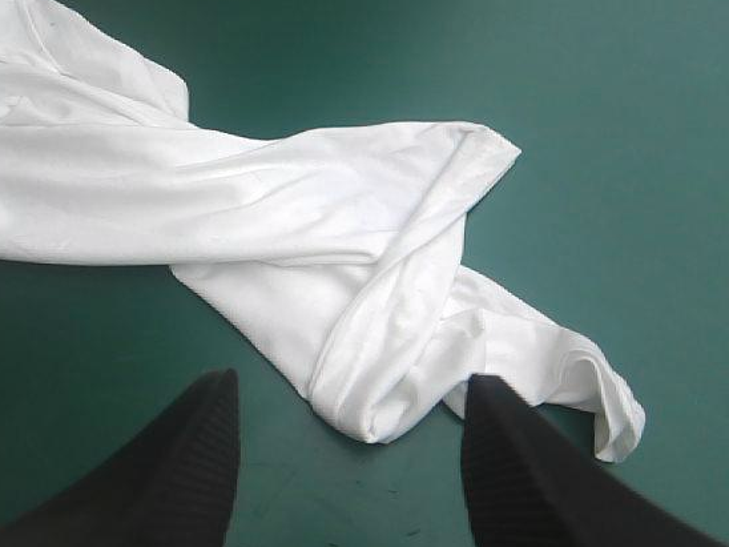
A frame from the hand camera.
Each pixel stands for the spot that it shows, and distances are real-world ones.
Report the point-to-point distance between the point at (146, 144) and the point at (224, 437). Reply in plain English.
Best guess: 0.345 metres.
Farther one, the point at (291, 277) or the point at (224, 437)? Reply in plain English.
The point at (291, 277) is the farther one.
What distance is there between the point at (365, 242) and the point at (563, 113)? Reply in plain English.
It comes to 0.187 metres.
Please report the distance between the lens and the point at (530, 241). Reply in plain English.
I'd say 0.441 metres.
As seen in the photo, which lies farther from the camera: the point at (563, 113) or the point at (146, 144)? Reply in plain English.
The point at (563, 113) is deeper.
depth of the point at (625, 467)
Reply in plain English.
It's 0.389 metres away.
